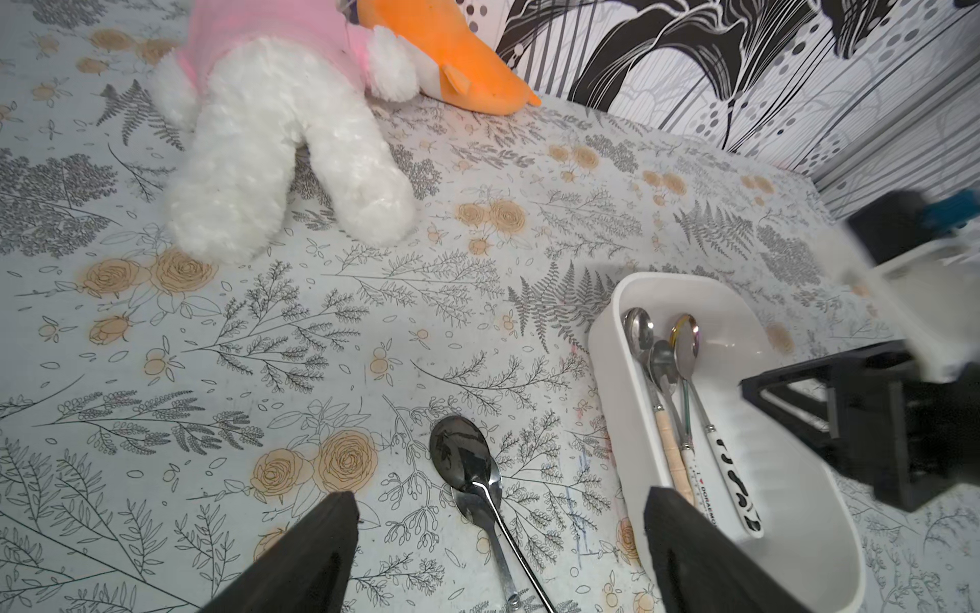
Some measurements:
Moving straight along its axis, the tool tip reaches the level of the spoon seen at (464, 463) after 110 millimetres.
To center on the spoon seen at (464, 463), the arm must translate left.
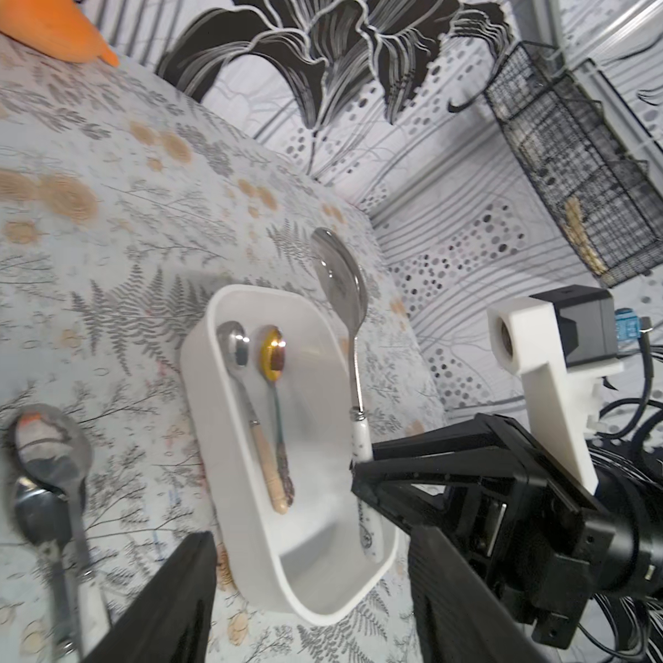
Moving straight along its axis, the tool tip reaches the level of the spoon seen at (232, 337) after 243 millimetres.
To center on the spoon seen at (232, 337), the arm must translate left.
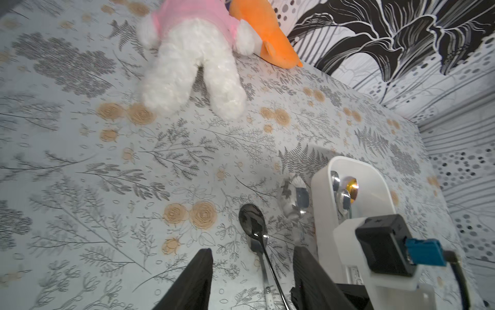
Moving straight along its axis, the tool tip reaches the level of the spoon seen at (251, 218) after 148 millimetres.
